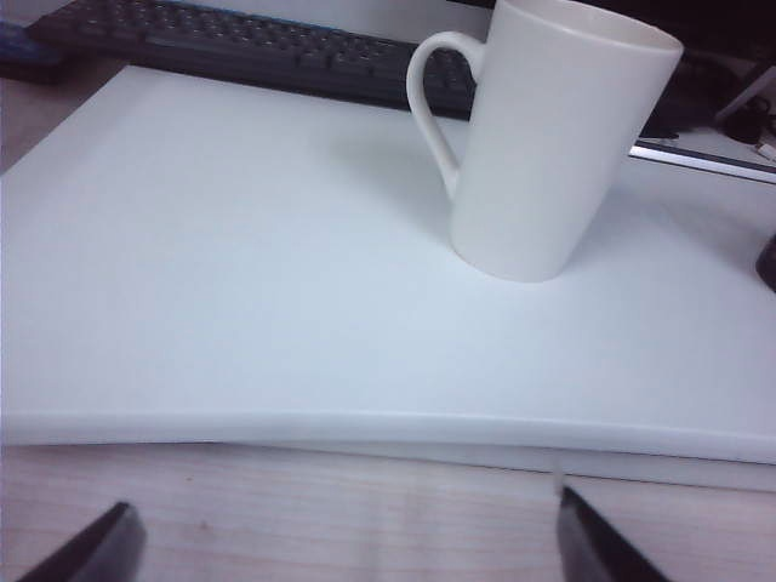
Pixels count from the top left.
How should the TCP move vertically in its camera image, up or down, to point straight at the white cup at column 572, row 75?
[A] up [B] down
[A]
Report the distance the white cup lies ahead of the fingertips along the gripper's heading.
[A] 0.175 m [B] 0.257 m [C] 0.120 m
[A]
How far to the left or right of where the gripper is pointing is the white cup?
[A] 0.078 m to the left [B] 0.078 m to the right
[B]
